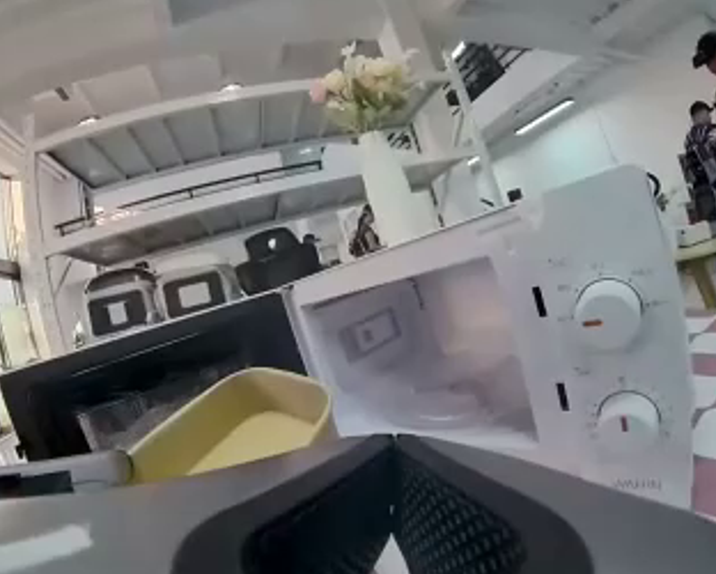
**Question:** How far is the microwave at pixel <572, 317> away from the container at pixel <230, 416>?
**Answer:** 257 mm

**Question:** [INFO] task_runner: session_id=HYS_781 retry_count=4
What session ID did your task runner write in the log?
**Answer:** The logged session ID is HYS_781.

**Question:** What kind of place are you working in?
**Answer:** It looks like a bright, white indoor space with a high ceiling, metal shelving and a few people in the background.

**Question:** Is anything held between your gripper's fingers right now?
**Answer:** Nothing that can be seen

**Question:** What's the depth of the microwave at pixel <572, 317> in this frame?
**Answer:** 193 mm

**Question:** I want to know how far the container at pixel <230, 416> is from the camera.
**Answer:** 260 mm

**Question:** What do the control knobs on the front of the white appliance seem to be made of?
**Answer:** They seem to be made of white plastic.

